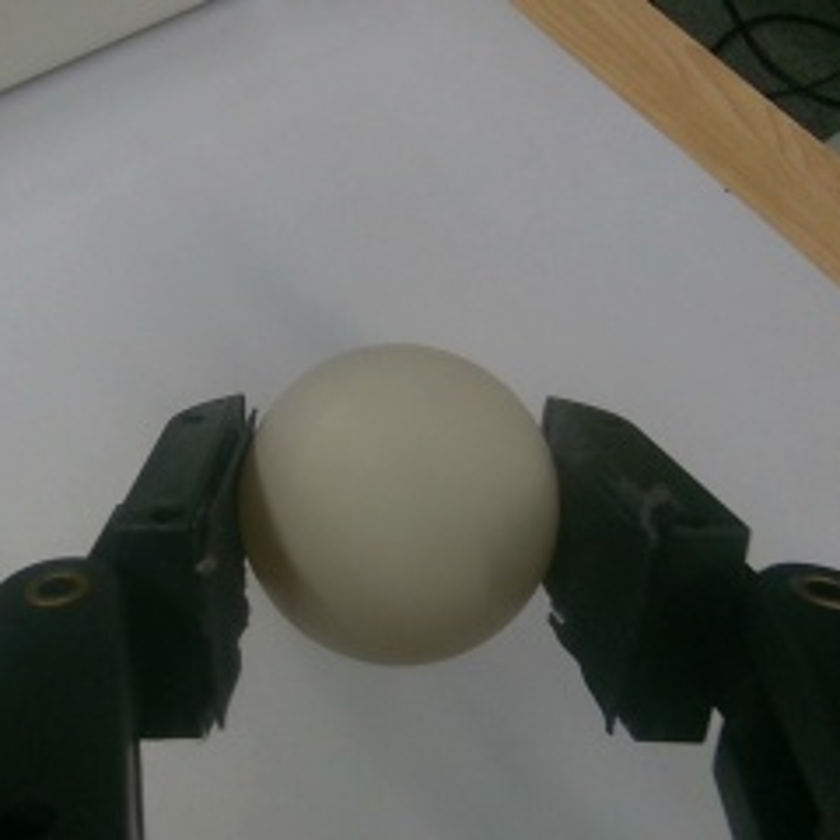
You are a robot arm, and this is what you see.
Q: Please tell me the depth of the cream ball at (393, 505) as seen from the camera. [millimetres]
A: The cream ball at (393, 505) is at a depth of 85 mm.
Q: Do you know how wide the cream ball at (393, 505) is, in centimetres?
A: A gripper closing on the cream ball at (393, 505) needs an opening of about 3.8 cm.
